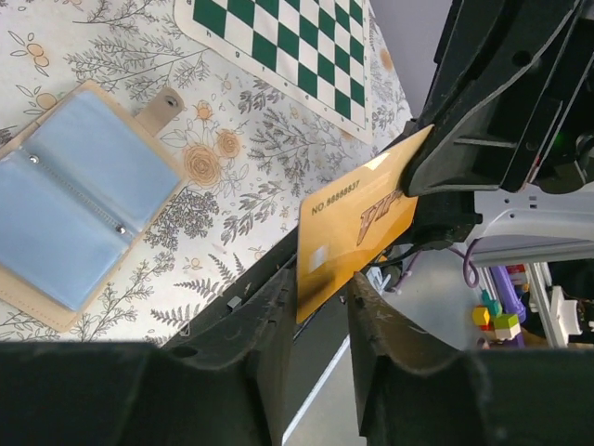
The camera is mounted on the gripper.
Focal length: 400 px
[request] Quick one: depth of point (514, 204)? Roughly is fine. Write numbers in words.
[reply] forty-four centimetres
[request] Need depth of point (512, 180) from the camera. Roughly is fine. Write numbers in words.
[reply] twenty centimetres
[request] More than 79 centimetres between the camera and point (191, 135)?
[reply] no
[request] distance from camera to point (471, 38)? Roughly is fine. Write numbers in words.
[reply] eighteen centimetres
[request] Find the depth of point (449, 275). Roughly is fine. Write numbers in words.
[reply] seventy-four centimetres
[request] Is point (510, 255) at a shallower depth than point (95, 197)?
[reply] no
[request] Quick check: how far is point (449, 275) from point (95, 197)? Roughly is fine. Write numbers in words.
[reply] sixty-three centimetres
